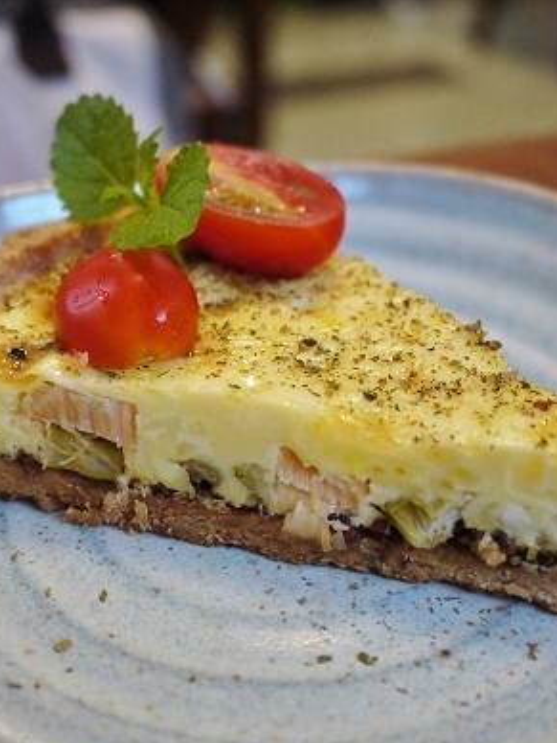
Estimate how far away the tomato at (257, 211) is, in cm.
18.1
